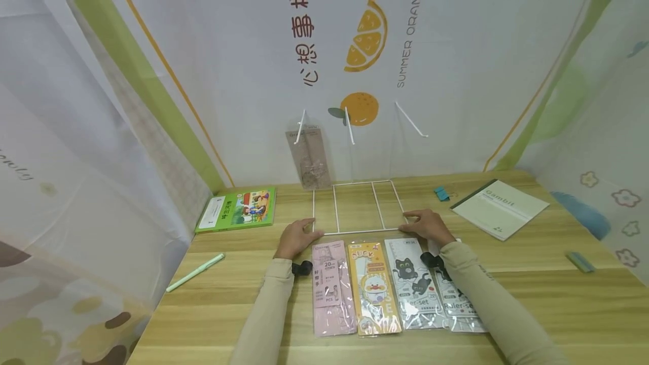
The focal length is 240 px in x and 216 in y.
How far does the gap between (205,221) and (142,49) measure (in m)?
0.473

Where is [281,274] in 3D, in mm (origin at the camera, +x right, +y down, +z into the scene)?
(-89, 207, 479)

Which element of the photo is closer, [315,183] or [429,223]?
[429,223]

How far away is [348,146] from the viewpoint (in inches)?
27.41

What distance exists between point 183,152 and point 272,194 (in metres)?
0.275

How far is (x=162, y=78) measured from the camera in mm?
455

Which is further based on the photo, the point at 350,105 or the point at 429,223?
the point at 350,105

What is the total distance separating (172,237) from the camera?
62.1 centimetres

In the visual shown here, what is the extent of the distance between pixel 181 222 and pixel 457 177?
0.802m

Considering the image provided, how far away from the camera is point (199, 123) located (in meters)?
0.572

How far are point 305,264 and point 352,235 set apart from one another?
0.488ft

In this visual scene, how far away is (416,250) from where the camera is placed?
56.3cm

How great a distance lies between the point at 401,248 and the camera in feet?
1.879

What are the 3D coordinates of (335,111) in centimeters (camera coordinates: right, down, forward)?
(2.6, -20.5, 61.0)

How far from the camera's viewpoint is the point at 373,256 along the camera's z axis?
56.0 cm

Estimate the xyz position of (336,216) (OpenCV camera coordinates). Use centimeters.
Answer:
(3.2, 10.6, 67.4)

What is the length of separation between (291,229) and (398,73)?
0.482 metres

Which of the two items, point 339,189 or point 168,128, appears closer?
point 168,128

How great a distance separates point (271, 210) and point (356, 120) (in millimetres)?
372

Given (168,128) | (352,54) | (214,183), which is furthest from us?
(214,183)

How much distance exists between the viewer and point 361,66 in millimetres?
511

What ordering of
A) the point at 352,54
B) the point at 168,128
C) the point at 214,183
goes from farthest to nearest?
the point at 214,183 > the point at 168,128 > the point at 352,54

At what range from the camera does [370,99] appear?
1.905ft
